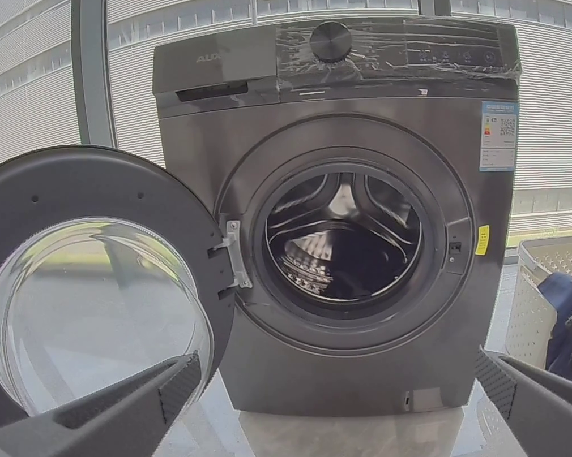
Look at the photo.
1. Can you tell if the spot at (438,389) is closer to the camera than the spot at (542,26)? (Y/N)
Y.
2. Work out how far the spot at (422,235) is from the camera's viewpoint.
Looks like 0.468 m.
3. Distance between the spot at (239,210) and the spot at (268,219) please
About 0.051 m, straight-line.
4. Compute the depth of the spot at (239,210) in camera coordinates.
Estimated at 0.501 m.
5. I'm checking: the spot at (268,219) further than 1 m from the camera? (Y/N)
N.
